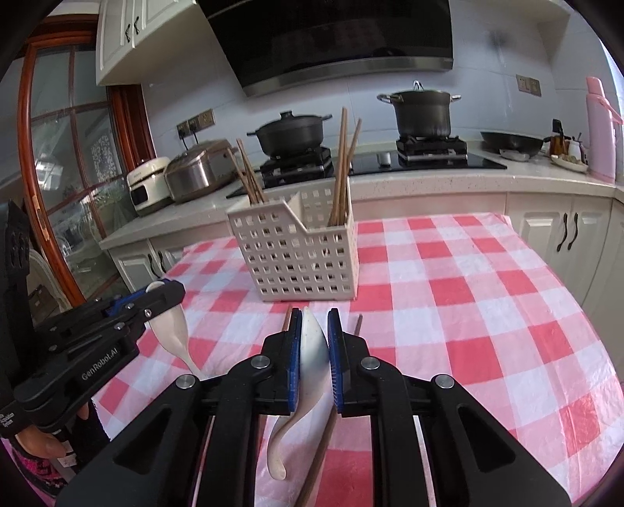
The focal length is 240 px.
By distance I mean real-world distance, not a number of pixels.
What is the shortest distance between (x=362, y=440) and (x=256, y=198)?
1.080 feet

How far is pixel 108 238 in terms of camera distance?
2.657ft

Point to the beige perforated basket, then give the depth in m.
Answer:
(296, 257), 0.298 m

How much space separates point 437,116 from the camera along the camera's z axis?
1.852 ft

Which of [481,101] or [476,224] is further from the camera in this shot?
[481,101]

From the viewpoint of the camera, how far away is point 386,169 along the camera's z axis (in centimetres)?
54.2

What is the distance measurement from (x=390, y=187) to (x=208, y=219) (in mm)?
475

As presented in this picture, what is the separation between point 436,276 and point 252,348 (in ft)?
0.894

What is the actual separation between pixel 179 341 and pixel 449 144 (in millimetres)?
792

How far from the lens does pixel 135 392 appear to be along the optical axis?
221 mm

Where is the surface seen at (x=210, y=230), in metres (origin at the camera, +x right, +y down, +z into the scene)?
(-0.295, -0.080, 0.646)

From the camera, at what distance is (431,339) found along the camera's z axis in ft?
0.751

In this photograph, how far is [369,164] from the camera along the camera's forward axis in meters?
0.627

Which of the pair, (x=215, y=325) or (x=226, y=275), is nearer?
(x=215, y=325)

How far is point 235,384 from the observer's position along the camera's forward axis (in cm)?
6.3

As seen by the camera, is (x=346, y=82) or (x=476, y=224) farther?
(x=346, y=82)

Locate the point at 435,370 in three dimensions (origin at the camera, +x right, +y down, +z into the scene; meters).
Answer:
(0.119, 0.110, 0.196)

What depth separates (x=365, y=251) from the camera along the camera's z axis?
426 millimetres
